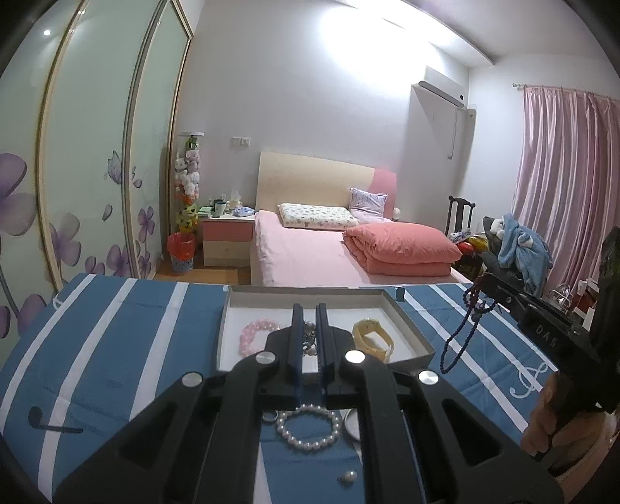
Estimate depth: the surface at (312, 194). (Unit: meters)
=> 2.25
Give me the range from the camera to the surface at (332, 377). (Unit: meters)
=> 0.07
how far apart the surface at (312, 194) and the surface at (386, 112)
(Unit: meters)
=> 1.27
